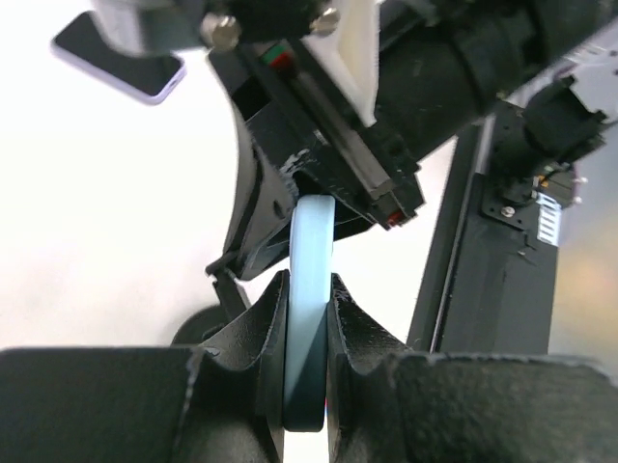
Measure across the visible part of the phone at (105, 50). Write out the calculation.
Actual size ~ 14.7 cm
Edge pixels: (64, 29), (174, 87)
Apparent size = sqrt((174 - 64)**2 + (87 - 29)**2) = 124 px
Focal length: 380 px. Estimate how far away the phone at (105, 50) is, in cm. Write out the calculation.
Distance from the camera = focal length * actual size / apparent size = 380 * 14.7 / 124 = 45.0 cm
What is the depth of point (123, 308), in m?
0.371
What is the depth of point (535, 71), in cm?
12.5
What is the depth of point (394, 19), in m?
0.120
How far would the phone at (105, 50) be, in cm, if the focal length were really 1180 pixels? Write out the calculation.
Distance from the camera = focal length * actual size / apparent size = 1180 * 14.7 / 124 = 139.9 cm
